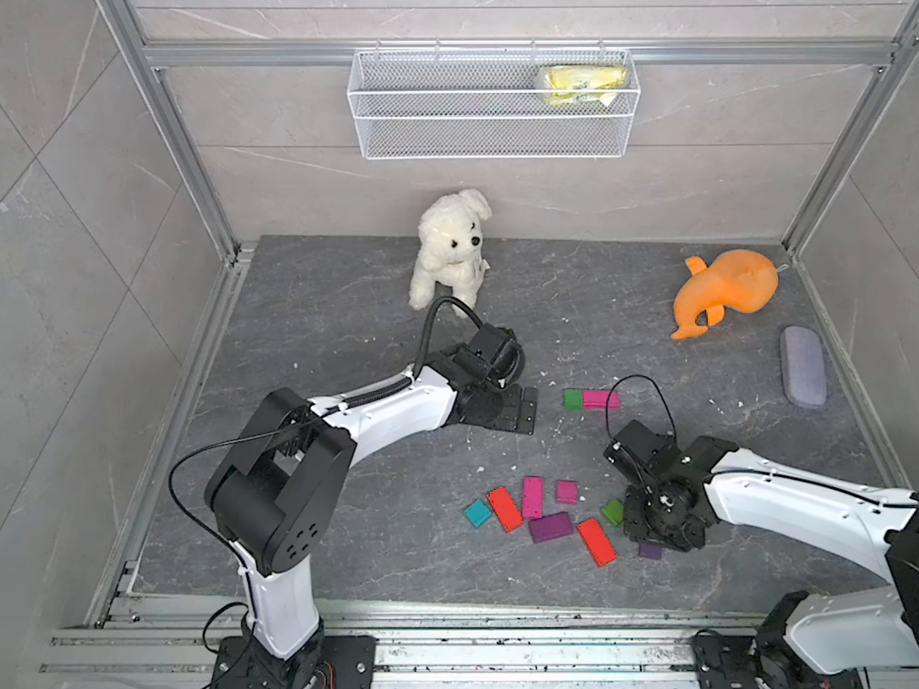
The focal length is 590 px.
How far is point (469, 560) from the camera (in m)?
0.84
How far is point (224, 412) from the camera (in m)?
0.99
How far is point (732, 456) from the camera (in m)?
0.61
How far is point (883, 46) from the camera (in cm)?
93.7
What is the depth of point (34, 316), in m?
0.75
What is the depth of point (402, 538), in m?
0.86
